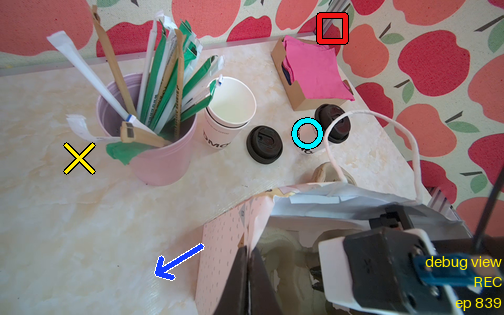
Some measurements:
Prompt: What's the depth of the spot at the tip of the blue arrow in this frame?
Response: 11.1 in

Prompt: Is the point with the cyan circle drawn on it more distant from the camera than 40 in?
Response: No

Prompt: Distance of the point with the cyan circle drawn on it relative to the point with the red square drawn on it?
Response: 23.1 in

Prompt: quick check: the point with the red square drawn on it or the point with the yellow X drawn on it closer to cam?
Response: The point with the yellow X drawn on it

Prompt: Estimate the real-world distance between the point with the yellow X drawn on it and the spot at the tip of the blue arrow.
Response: 8.8 in

